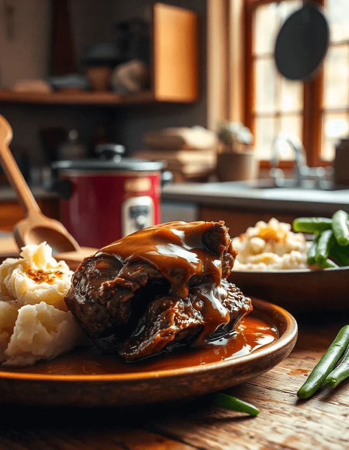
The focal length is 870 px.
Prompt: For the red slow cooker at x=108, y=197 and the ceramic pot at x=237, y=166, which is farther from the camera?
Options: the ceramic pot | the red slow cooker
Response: the ceramic pot

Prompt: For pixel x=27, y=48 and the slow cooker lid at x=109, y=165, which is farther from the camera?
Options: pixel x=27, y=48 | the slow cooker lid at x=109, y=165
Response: pixel x=27, y=48

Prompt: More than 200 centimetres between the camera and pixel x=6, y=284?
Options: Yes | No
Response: No

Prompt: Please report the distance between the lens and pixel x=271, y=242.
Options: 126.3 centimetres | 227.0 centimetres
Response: 126.3 centimetres

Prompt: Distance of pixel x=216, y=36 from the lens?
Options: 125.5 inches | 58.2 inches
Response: 125.5 inches

